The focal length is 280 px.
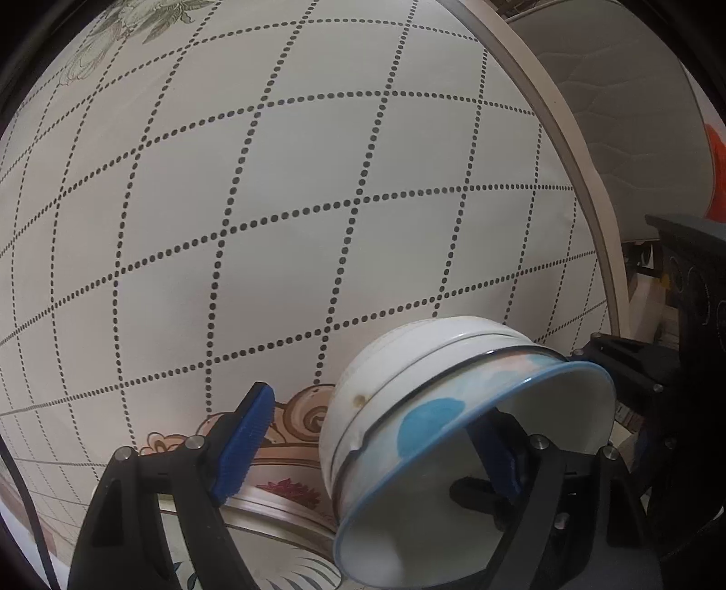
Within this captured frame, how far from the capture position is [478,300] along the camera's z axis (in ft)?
0.474

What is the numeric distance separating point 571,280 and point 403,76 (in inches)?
7.04

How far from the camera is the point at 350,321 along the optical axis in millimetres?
127

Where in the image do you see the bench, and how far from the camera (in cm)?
(272,204), 10.4 cm

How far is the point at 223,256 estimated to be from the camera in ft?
0.341

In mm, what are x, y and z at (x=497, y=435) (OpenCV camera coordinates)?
(45, 43, 79)

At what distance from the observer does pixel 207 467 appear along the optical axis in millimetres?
64

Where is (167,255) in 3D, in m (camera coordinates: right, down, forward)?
(-0.084, -0.023, 0.096)

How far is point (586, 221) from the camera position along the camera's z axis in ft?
0.526

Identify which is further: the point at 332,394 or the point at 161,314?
the point at 332,394

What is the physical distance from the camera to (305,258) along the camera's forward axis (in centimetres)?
11.4

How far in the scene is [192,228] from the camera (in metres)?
0.096

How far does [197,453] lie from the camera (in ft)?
0.216

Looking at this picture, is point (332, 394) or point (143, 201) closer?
point (143, 201)

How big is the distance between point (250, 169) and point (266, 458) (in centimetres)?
14.7

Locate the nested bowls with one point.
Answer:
(454,436)

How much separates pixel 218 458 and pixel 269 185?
0.102 metres

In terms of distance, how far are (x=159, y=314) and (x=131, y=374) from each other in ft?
0.132
